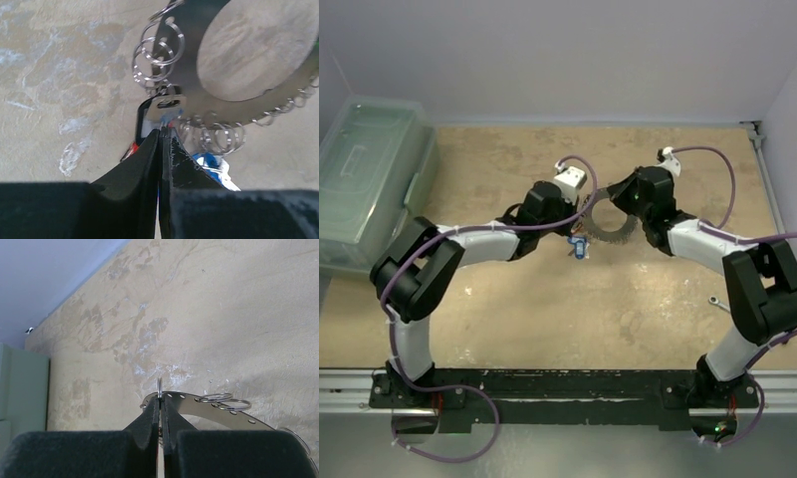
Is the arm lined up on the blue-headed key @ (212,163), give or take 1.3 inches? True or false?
False

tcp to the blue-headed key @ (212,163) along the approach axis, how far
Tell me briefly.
About 0.5 inches, forward only.

